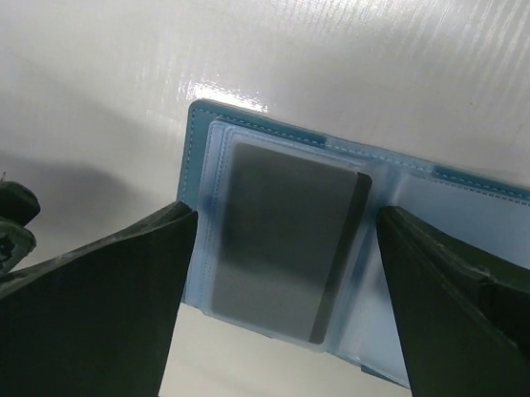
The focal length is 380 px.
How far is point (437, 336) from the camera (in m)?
0.090
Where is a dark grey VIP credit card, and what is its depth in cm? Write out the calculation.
Pixel: (292, 208)
Edges: (222, 227), (346, 260)
Apparent span = √((346 − 222)² + (260 − 227)²) = 128 px
Physical span ≈ 5.7 cm
Depth = focal length × physical span / apparent span = 380 × 5.7 / 128 = 16.9 cm
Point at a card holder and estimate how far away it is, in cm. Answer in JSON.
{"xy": [286, 267], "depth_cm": 16.8}
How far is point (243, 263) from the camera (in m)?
0.174
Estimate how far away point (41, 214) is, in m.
0.194
